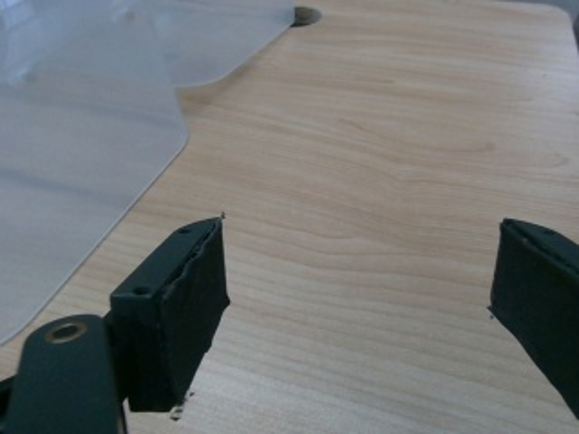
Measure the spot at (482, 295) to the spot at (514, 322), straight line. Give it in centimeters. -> around 8.6 centimeters
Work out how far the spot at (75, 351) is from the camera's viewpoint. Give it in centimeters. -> around 6.3 centimeters
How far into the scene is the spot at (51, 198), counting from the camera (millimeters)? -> around 181 millimeters
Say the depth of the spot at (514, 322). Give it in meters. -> around 0.086 meters
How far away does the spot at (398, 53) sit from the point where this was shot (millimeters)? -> around 318 millimeters
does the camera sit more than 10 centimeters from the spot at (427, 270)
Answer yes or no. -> yes
